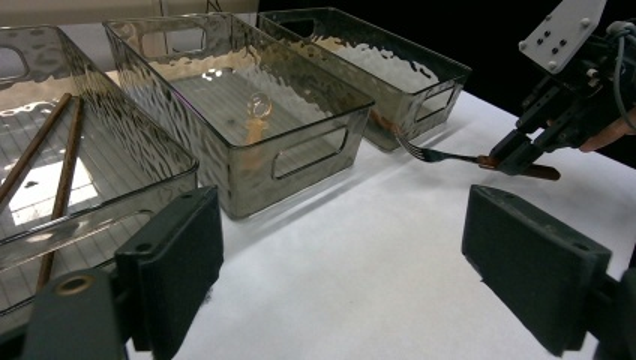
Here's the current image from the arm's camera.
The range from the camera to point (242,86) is 43.6 centimetres.
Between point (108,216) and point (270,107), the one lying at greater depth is point (270,107).
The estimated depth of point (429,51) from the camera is 45.1 centimetres.
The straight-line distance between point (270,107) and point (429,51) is 23.9 centimetres.
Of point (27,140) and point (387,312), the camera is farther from point (27,140).
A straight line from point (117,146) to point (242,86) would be 18.3 centimetres long.
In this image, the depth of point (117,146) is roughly 30.6 centimetres.
